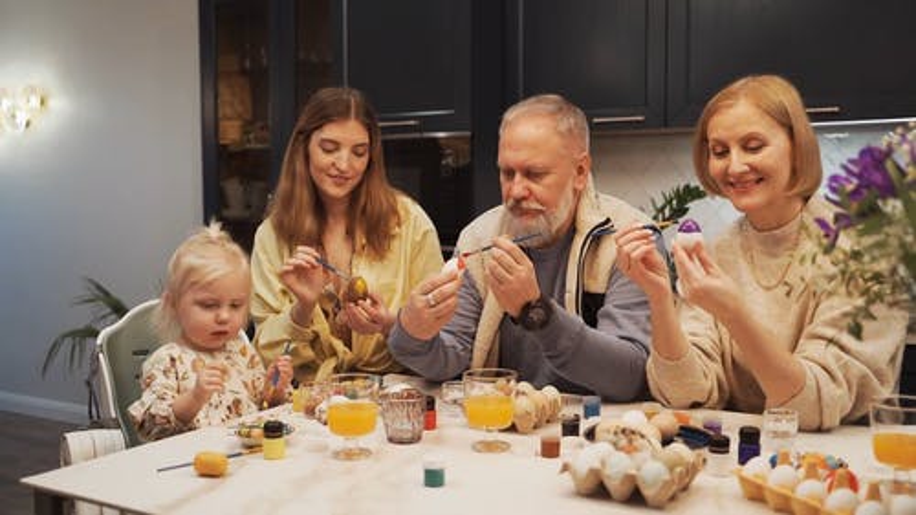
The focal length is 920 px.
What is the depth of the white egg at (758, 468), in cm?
134.5
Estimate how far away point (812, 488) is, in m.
1.249
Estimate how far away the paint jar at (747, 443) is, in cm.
148.9
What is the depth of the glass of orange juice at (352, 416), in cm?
162.0
